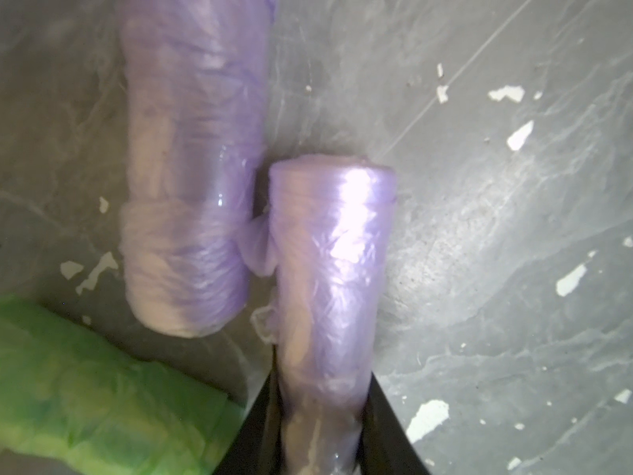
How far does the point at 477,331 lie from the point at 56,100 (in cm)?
17.5

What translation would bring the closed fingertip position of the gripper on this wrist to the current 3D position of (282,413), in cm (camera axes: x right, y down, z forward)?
(-1.0, 0.0, -1.8)

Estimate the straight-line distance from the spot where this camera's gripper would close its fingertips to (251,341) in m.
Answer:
0.032

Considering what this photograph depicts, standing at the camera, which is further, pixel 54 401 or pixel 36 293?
pixel 36 293

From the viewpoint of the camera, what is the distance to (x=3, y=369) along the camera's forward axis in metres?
0.085

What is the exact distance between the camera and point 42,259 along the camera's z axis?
10.8 cm

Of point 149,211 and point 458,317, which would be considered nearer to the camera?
point 149,211

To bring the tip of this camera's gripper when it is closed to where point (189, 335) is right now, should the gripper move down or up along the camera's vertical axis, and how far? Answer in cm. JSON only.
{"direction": "up", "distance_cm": 2.2}

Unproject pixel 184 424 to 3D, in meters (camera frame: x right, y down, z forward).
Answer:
(-0.046, 0.062, 0.095)

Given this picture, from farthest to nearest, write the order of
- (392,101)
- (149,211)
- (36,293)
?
(36,293) → (392,101) → (149,211)

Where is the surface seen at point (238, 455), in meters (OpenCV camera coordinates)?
(-0.017, 0.046, 0.061)

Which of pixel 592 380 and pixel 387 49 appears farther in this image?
pixel 592 380

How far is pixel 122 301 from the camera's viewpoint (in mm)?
111

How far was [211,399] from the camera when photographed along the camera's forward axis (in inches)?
4.25

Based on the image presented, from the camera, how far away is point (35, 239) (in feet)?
0.347

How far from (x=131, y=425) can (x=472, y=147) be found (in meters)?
0.145

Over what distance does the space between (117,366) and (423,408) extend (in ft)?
0.405

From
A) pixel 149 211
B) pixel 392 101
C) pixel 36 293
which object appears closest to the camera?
pixel 149 211

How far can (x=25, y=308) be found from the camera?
0.098m

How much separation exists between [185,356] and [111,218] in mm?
61

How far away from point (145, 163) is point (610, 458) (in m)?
0.203

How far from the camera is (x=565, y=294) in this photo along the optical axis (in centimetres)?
9.9

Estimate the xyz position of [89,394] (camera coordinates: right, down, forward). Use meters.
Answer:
(-0.078, 0.050, 0.092)

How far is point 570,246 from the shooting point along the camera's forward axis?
9.5 cm

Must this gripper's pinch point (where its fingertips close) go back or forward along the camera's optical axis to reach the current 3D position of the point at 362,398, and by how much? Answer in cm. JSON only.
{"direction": "back", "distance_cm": 2.3}

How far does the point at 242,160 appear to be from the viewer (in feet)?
0.231

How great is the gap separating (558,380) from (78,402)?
7.00 inches
